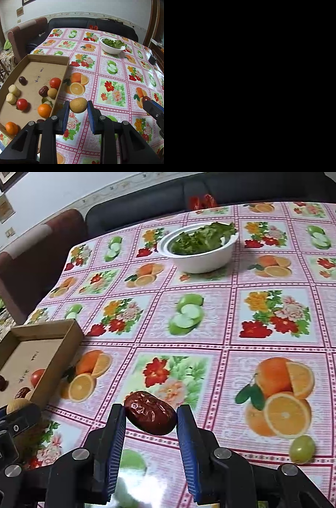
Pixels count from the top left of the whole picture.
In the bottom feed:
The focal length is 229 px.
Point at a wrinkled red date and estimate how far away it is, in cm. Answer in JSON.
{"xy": [150, 417], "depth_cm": 11.1}
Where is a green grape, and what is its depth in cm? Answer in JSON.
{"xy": [302, 449], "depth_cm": 13.3}
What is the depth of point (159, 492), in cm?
16.8
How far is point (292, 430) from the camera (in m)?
0.161
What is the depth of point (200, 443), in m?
0.084
